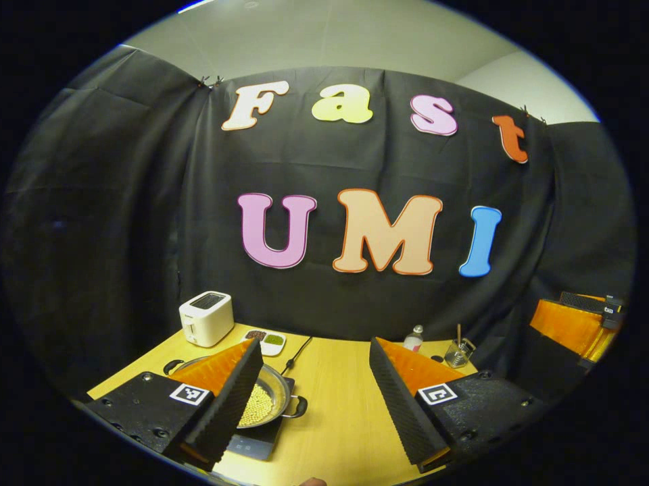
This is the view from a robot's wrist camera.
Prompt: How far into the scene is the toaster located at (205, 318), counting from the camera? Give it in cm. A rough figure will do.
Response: 57 cm

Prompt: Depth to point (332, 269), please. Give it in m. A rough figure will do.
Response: 0.75 m

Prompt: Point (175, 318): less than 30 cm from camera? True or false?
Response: false

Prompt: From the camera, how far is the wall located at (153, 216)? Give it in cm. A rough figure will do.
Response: 64 cm

